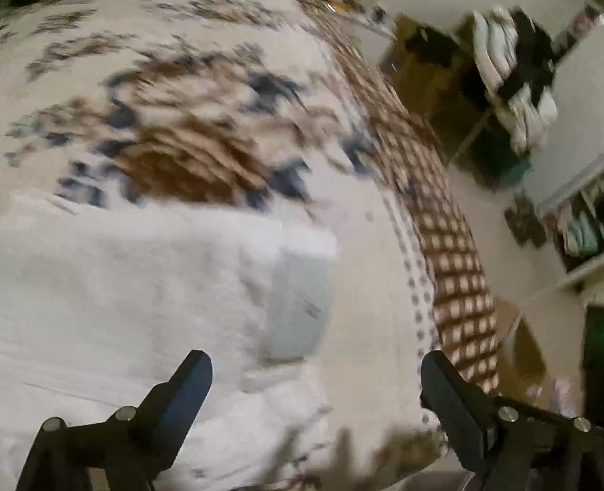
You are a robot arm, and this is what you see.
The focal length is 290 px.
[request] Which one is closer to the lens, the surface at column 321, row 180 or the surface at column 350, row 337, in this image?
[reply] The surface at column 350, row 337 is closer to the camera.
[request] Depth-wise, which is further back, the surface at column 99, row 292 or the floral blanket at column 179, row 137?
[reply] It's the floral blanket at column 179, row 137.
[request] How far back from the lens is the surface at column 337, row 283 in centimeters?
[reply] About 26 centimetres from the camera.
[request] Farther one, the surface at column 303, row 25 or the surface at column 346, row 333?
[reply] The surface at column 303, row 25 is the more distant one.
[request] How far does the camera sit from the surface at column 212, row 409 in centimeters?
[reply] About 18 centimetres.
